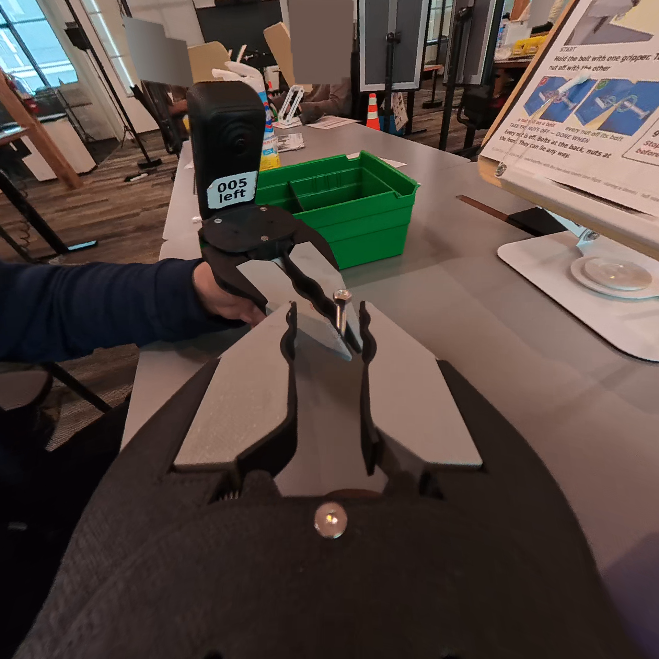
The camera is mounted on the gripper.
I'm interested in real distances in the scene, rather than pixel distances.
A straight line from point (400, 204) to point (114, 31) would be 775.4 cm long.
In camera coordinates, point (400, 204) has a depth of 35.9 cm.
Point (12, 146) has a depth from the camera of 188.7 cm.
Seen from the camera, point (114, 31) lies at a depth of 482.6 cm.
The camera is separated from point (312, 200) by 51.7 cm.
In the depth comparison of point (27, 118) and point (573, 416), the closer one is point (573, 416).
